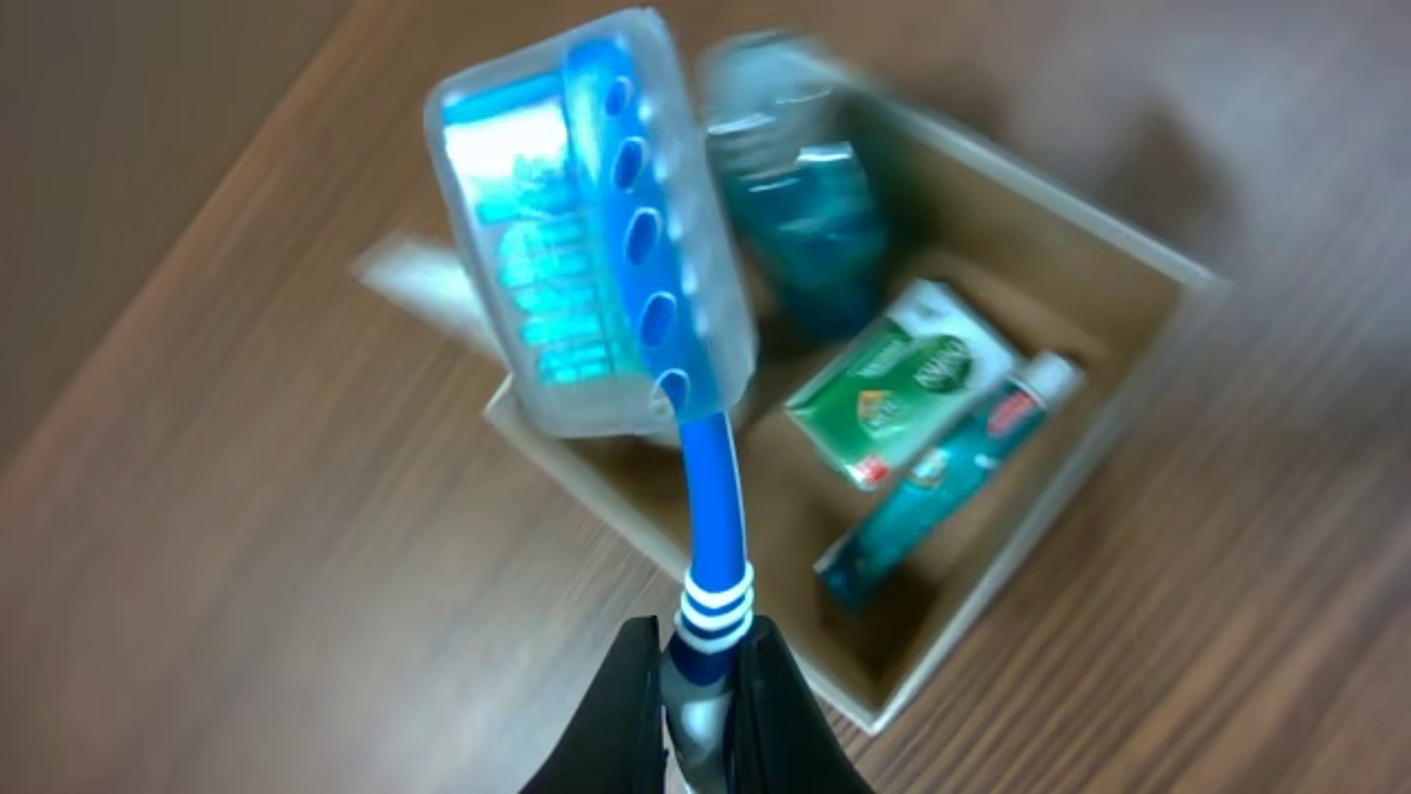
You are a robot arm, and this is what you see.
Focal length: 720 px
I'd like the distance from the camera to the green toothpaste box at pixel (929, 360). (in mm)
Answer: It's 315 millimetres away.
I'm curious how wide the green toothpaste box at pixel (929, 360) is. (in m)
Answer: That'd be about 0.055 metres.
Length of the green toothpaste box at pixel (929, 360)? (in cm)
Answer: I'd say 9.1 centimetres.
